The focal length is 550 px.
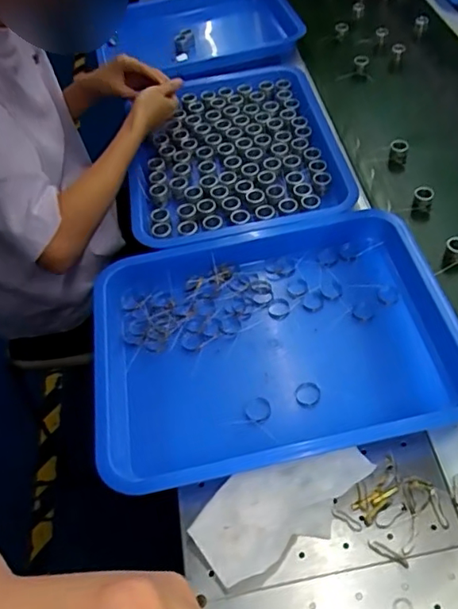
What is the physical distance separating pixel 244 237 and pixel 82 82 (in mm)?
371

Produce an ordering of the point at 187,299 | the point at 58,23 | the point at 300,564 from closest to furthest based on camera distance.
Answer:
the point at 300,564
the point at 187,299
the point at 58,23

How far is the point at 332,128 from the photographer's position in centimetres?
85.0

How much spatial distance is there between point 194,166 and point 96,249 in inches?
8.35

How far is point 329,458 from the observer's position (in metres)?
0.503

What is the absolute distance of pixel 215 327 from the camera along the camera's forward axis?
0.626 meters

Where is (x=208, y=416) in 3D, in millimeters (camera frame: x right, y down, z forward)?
(-20, 114, 558)

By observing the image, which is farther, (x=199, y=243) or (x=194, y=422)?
(x=199, y=243)

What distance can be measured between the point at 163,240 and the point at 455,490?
1.390ft

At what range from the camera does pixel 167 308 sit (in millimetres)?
648

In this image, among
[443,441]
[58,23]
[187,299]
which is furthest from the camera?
[58,23]

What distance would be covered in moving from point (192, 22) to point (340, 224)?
66.3cm

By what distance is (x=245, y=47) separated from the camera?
97.4 centimetres

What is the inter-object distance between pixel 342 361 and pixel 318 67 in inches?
24.10

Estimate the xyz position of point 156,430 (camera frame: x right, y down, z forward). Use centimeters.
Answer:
(-7.1, 12.6, 55.3)

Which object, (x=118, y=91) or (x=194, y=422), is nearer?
(x=194, y=422)

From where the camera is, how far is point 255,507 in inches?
19.20

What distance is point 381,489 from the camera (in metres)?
0.492

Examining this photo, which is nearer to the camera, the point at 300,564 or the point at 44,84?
the point at 300,564

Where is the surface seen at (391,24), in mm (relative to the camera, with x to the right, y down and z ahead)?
(317, -546, 1051)

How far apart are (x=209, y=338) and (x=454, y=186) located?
40.4 centimetres

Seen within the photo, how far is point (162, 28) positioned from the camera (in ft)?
3.641

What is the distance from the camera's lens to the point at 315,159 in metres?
0.749
